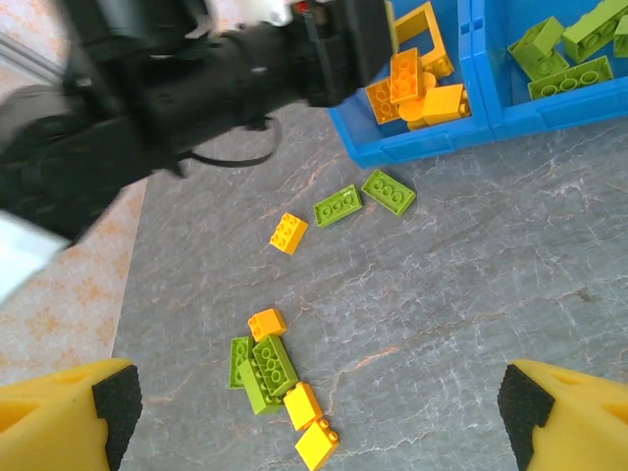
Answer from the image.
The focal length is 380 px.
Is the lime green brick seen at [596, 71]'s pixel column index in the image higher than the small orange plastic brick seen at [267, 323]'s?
yes
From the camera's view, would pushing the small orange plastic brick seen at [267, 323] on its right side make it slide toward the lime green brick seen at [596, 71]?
no
